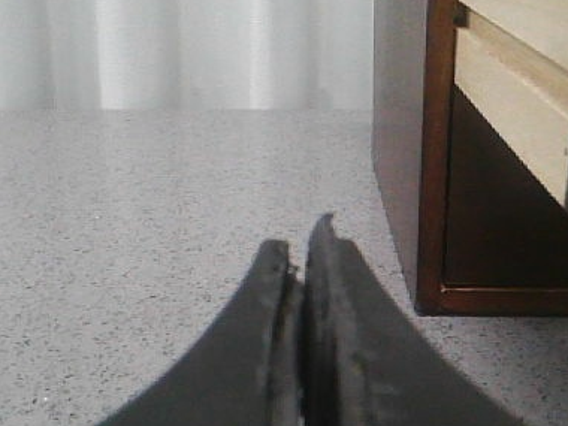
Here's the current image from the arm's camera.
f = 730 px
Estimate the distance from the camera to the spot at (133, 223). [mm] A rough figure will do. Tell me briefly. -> About 484 mm from the camera.
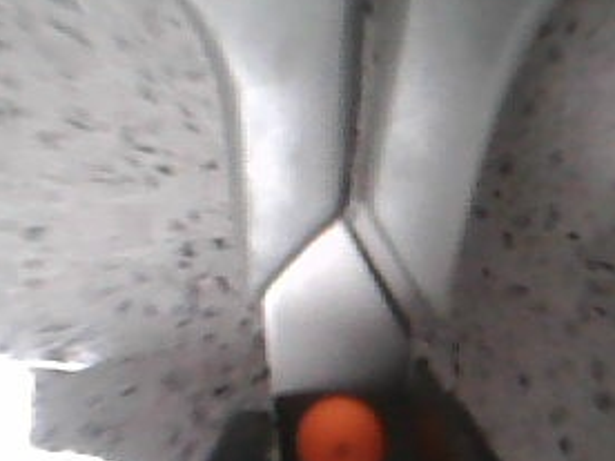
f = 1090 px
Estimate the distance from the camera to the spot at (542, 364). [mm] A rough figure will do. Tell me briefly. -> About 160 mm from the camera.
